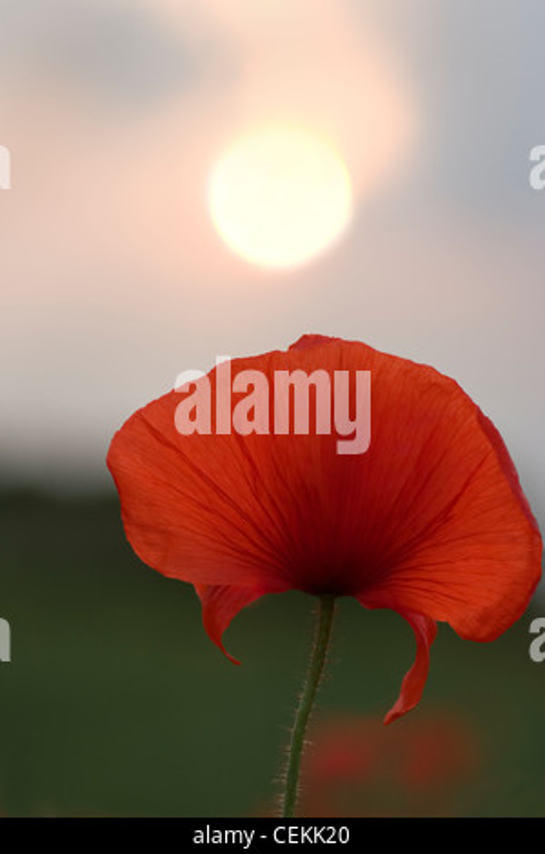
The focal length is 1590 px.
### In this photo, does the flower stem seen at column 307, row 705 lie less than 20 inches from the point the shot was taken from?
Yep.

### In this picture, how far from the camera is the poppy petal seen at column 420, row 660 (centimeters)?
27.0 centimeters.

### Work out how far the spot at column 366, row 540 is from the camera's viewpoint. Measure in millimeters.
274 millimeters.

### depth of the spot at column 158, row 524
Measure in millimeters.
268 millimeters.

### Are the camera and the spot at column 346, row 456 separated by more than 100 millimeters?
Yep.

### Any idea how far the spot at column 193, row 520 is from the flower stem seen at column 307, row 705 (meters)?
0.039 meters.

